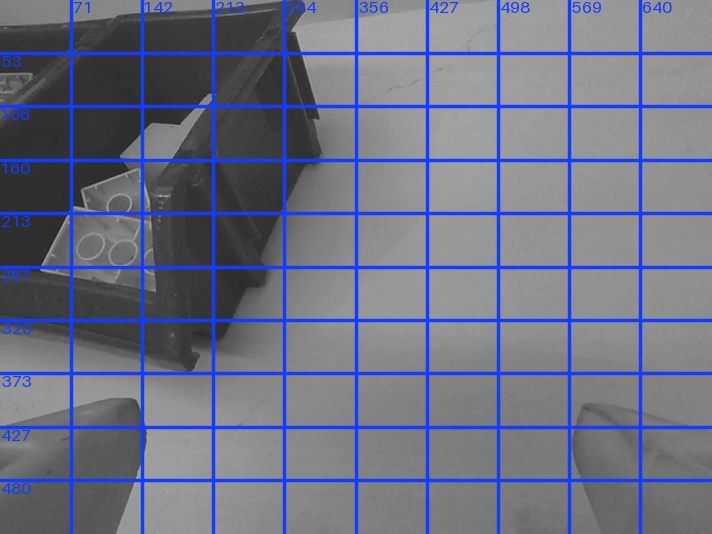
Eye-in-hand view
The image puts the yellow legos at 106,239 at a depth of 196 mm.
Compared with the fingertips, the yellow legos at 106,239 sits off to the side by 114 mm to the left.
